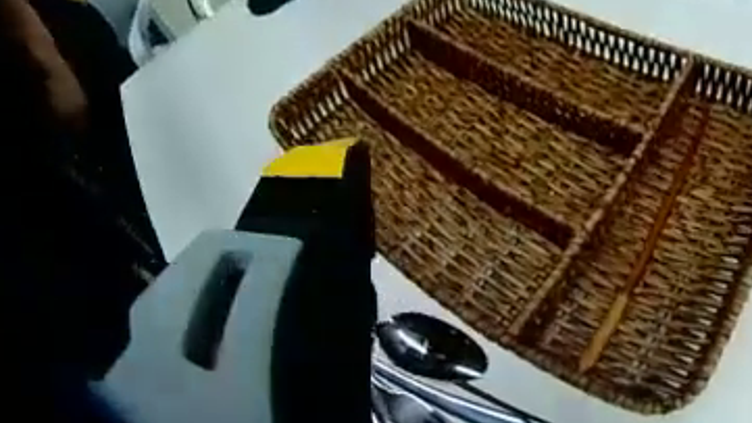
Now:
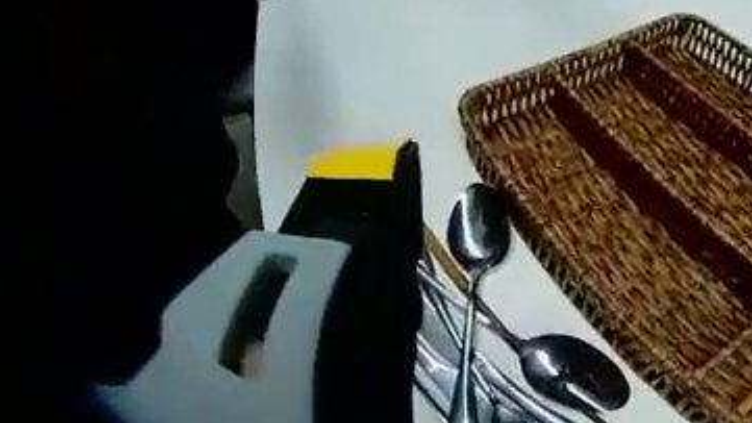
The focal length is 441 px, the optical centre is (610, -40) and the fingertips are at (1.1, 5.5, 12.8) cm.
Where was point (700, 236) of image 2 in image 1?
[493, 192]
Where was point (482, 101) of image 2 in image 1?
[289, 113]
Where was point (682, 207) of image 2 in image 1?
[464, 168]
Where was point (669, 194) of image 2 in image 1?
[452, 158]
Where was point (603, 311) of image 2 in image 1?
[434, 282]
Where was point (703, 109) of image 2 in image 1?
[480, 66]
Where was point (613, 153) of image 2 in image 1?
[404, 130]
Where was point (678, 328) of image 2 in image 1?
[506, 285]
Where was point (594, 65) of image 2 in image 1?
[380, 48]
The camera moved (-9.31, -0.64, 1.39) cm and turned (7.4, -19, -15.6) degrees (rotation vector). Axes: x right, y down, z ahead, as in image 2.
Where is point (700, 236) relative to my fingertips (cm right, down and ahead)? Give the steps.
Same point in image 1: (493, 192)
Lens distortion: too large to triangulate
Estimated depth ≈ 23.4 cm
Right of the camera ≈ 5.7 cm
Down from the camera ≈ 17.5 cm
From the fingertips = (right, down, depth) - fingertips = (5.7, 17.5, 23.4) - (1.1, 5.5, 12.8) = (4.6, 12.0, 10.6) cm
If I closed now, would that point be between the fingertips? no
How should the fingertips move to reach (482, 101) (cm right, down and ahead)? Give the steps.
Same point in image 1: (289, 113)
Lens distortion: too large to triangulate
Estimated depth ≈ 32.1 cm
Right of the camera ≈ -10.0 cm
Down from the camera ≈ 11.0 cm
From the fingertips = (right, down, depth) - fingertips = (-10.0, 11.0, 32.1) - (1.1, 5.5, 12.8) = (-11.1, 5.5, 19.3) cm
If I closed now, would that point be between the fingertips? no
